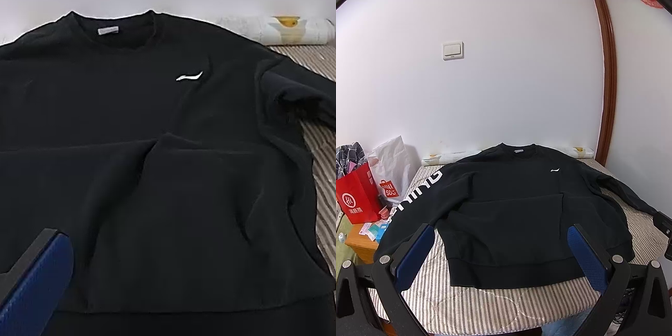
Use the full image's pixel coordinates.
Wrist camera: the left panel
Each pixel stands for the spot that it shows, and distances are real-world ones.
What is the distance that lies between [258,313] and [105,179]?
200mm

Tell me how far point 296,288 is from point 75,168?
0.256 metres

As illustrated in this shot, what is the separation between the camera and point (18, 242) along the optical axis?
1.184 ft

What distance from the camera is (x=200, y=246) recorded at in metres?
0.357

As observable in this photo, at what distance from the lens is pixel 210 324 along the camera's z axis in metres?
0.316

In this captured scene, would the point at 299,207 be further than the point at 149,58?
No

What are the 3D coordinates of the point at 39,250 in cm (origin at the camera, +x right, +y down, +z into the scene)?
(-3.6, 2.3, 10.4)

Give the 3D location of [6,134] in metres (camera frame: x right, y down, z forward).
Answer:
(-0.226, -0.040, 0.519)

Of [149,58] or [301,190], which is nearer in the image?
[301,190]

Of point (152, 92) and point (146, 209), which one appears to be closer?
point (146, 209)

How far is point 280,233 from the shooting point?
343 mm

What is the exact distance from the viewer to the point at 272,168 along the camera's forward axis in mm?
421

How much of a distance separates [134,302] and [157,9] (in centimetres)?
58.2

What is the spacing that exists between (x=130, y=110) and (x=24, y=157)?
186mm

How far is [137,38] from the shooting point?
697mm

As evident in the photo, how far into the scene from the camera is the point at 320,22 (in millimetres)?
748

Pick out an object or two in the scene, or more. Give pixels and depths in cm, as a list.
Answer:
- black sweatshirt (105, 158): 43.1 cm
- rolled sheet (272, 29): 72.9 cm

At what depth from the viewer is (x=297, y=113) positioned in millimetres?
516
